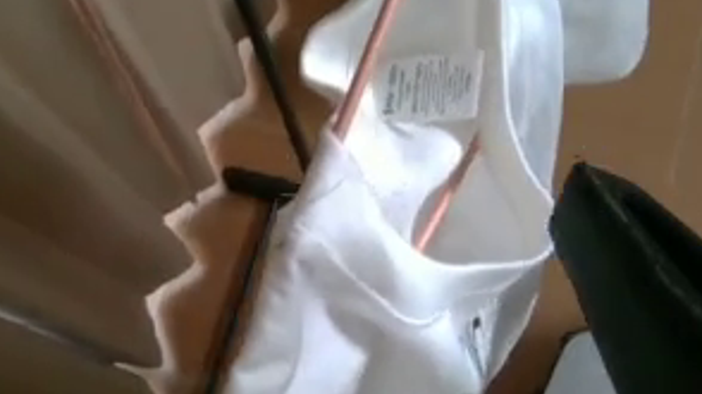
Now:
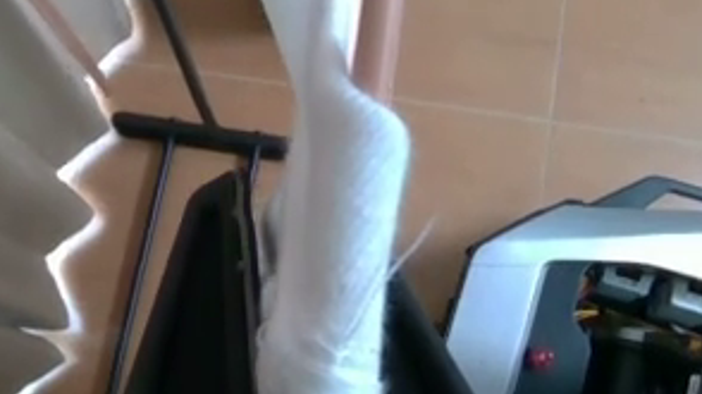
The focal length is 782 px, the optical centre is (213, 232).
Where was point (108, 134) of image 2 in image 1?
[216, 186]
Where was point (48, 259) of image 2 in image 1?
[148, 299]
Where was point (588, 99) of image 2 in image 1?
out of view
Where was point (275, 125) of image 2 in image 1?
hidden
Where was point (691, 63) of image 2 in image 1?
out of view
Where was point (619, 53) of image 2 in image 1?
out of view
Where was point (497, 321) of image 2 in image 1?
out of view
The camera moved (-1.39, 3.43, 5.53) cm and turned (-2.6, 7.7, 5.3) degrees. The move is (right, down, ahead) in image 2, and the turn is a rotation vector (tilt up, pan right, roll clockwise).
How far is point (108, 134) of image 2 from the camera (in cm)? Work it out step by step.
Match in image 1: (216, 186)
Lens distortion: small
With the camera's turn undone = (216, 186) rotated by (2.6, -7.7, -5.3) degrees = (104, 155)
Shift in y = 155 - 134 = 21 px
Pixels from centre = 155 - 232 = -77 px
Depth = (focal length × move down - pixels from centre × move ahead) / shift = (782 × 3.43 - (-77) × 5.53) / 21 = (2682.26 - (-425.81)) / 21 = 3108.07 / 21 = 148.0 cm
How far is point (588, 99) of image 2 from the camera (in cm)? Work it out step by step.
Match in image 1: out of view, so can't triangulate
Depth by eye ≈ 136.4 cm
